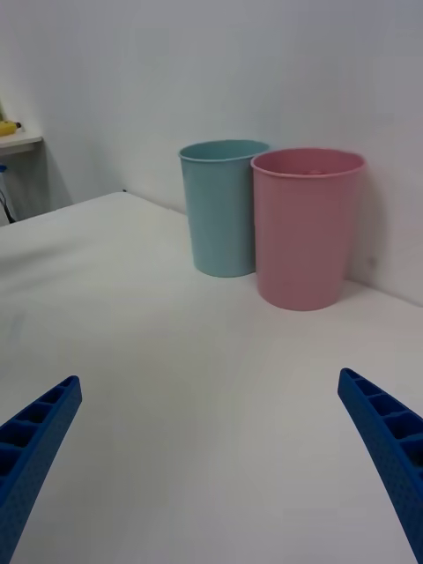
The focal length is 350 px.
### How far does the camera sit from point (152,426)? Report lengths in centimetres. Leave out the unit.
40.3

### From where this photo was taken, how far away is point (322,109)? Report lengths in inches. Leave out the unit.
21.4

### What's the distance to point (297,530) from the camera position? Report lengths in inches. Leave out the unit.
11.9

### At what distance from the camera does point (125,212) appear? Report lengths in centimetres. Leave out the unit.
100.2

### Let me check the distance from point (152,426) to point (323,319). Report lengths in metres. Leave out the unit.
0.303

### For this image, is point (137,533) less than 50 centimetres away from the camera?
Yes

